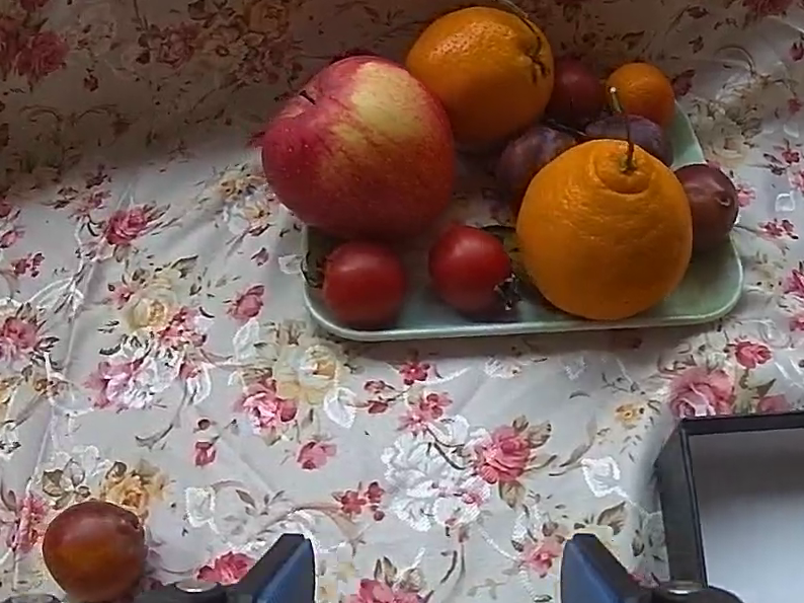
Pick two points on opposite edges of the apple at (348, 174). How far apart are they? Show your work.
Physical span ≈ 6.9 cm
Edge pixels: (303, 220), (429, 93)
Apparent span = √((429 - 303)² + (220 - 93)²) = 179 px
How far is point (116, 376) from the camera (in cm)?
29.6
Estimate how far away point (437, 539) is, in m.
0.263
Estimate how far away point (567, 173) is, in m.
0.267
